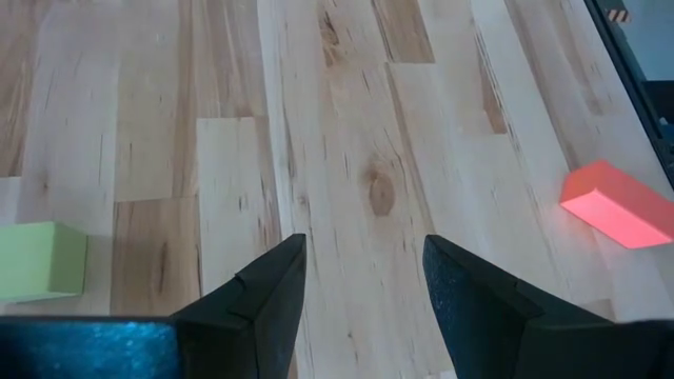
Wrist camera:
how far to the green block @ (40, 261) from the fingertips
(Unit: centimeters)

14 cm

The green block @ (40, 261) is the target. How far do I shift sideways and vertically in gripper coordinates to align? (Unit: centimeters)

14 cm left, 2 cm down

